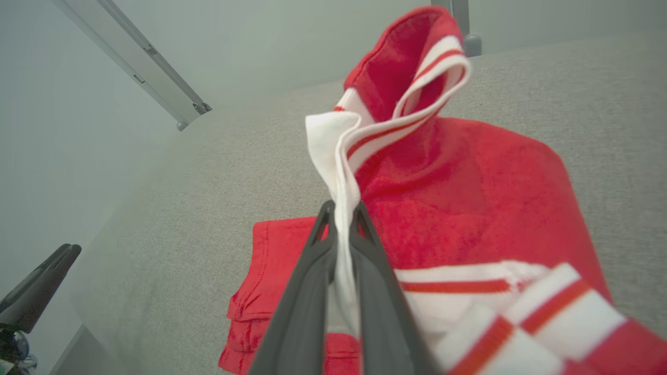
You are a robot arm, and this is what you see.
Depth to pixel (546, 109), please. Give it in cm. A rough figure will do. 23 centimeters.
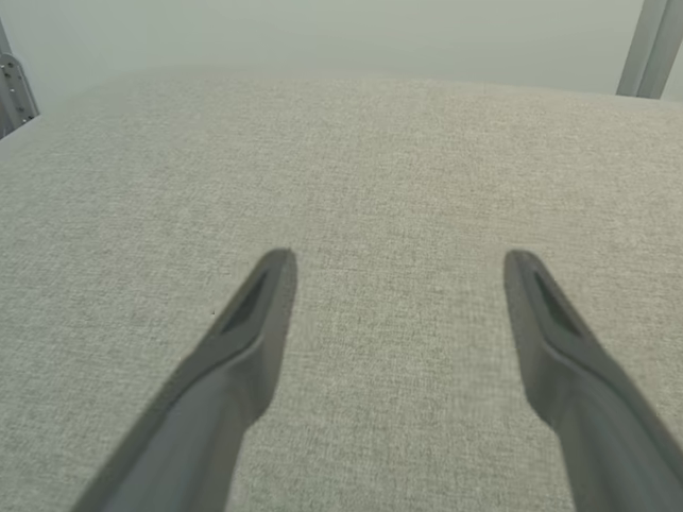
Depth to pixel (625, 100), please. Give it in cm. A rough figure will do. 42 centimeters.
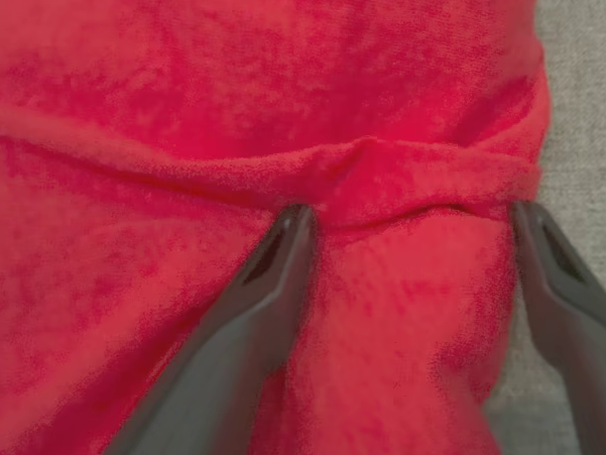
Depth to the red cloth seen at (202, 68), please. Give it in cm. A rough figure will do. 10 centimeters.
